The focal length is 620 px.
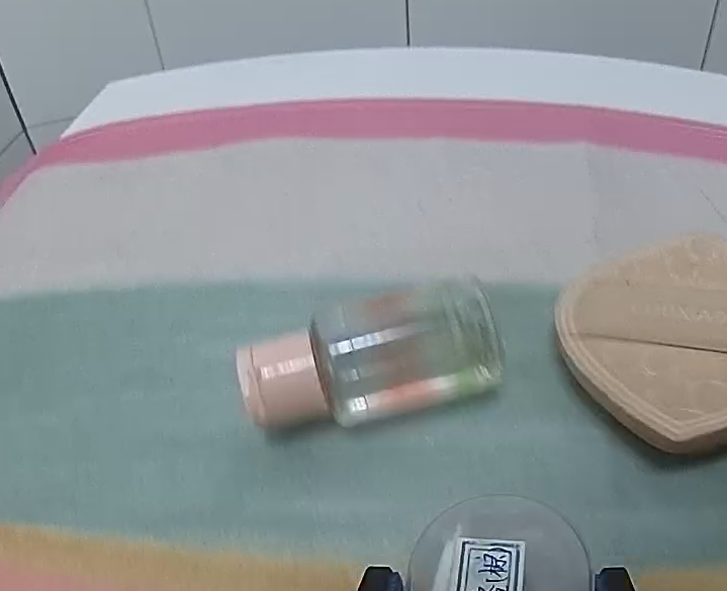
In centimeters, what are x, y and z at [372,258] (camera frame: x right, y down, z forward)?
(0.3, -1.1, 19.1)

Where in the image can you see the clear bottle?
[373,364]

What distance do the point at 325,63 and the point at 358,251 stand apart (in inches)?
5.90

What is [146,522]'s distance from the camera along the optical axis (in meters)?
0.139

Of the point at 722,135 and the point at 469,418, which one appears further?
the point at 722,135

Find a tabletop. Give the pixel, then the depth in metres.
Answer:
[697,200], 0.198 metres

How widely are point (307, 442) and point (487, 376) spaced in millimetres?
47

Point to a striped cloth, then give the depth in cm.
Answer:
(89,435), 16.0 cm

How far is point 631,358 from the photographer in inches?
5.25

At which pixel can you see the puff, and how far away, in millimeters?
(692, 348), 128 millimeters

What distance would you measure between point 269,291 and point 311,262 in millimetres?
16

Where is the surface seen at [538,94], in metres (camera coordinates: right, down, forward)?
(0.072, -0.091, 0.257)

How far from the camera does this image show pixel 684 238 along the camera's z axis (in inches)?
5.60

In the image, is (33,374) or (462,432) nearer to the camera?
(462,432)

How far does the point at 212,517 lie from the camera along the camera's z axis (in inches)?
5.42

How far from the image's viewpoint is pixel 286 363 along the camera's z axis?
138mm

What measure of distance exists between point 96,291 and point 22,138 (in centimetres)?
133.2

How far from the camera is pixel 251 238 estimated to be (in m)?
0.207

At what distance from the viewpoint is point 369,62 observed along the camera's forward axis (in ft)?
0.966

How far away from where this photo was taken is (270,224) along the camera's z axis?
8.27 inches
